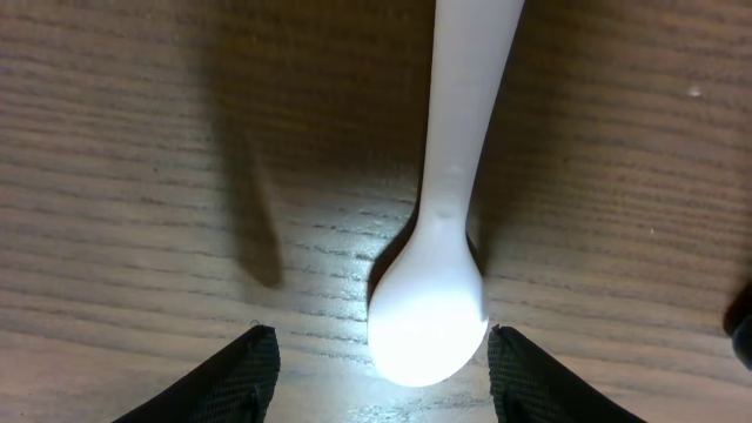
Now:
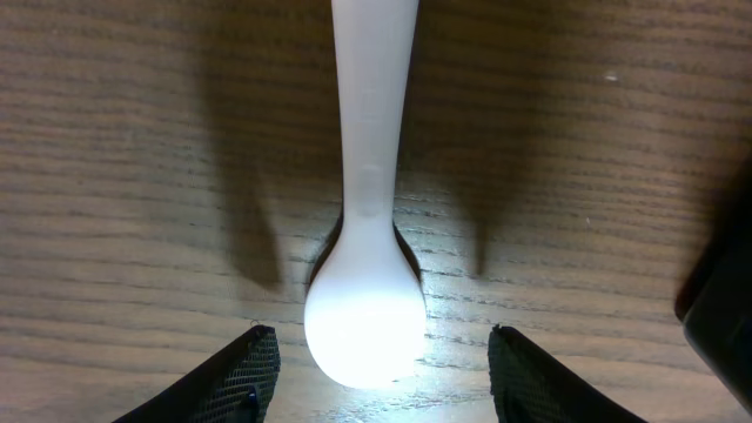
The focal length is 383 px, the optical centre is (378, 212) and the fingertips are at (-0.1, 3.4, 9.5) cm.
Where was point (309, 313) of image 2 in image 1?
[373, 311]
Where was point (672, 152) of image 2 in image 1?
[744, 169]
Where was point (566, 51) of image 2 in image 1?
[654, 63]
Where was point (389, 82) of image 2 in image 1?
[481, 84]
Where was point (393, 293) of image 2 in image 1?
[459, 295]
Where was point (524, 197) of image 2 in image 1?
[593, 206]
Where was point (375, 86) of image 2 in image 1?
[467, 87]
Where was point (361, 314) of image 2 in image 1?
[429, 314]
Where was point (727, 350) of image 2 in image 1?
out of view
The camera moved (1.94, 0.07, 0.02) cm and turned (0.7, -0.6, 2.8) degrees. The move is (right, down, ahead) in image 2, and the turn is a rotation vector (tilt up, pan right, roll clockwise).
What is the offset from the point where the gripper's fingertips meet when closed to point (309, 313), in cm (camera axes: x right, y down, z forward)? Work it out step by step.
Same point in image 1: (373, 311)
Lens distortion: small
With the camera's turn undone = (373, 311) rotated by (-0.7, 0.6, -2.8) degrees = (382, 316)
Disparity in x = 382 - 309 = 73 px
Pixels from centre = 382 - 378 = 4 px
Depth = (focal length * move right - pixels from centre * move ahead) / disparity = (383 * 1.94 - 4 * 0.02) / 73 = (743.02 - 0.08) / 73 = 742.94 / 73 = 10.2 cm
Right of the camera = (x - centre x) * depth / focal length = (309 - 378) * 10.2 / 383 = -1.8 cm
Down from the camera = (y - centre y) * depth / focal length = (313 - 212) * 10.2 / 383 = 2.7 cm
From the fingertips = (right, down, depth) - fingertips = (-1.8, 2.7, 10.2) - (-0.1, 3.4, 9.5) = (-1.7, -0.7, 0.7) cm
Between the fingers? maybe
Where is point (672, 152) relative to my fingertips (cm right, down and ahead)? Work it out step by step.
Same point in image 1: (744, 169)
Lens distortion: small
With the camera's turn undone = (744, 169) rotated by (-0.7, 0.6, -2.8) degrees = (749, 155)
Disparity in x = 749 - 672 = 77 px
Pixels from centre = 749 - 378 = 371 px
Depth = (focal length * move right - pixels from centre * move ahead) / disparity = (383 * 1.94 - 371 * 0.02) / 77 = (743.02 - 7.42) / 77 = 735.6 / 77 = 9.6 cm
Right of the camera = (x - centre x) * depth / focal length = (672 - 378) * 9.6 / 383 = 7.4 cm
Down from the camera = (y - centre y) * depth / focal length = (152 - 212) * 9.6 / 383 = -1.5 cm
From the fingertips = (right, down, depth) - fingertips = (7.4, -1.5, 9.6) - (-0.1, 3.4, 9.5) = (7.5, -4.9, 0.1) cm
Between the fingers? no
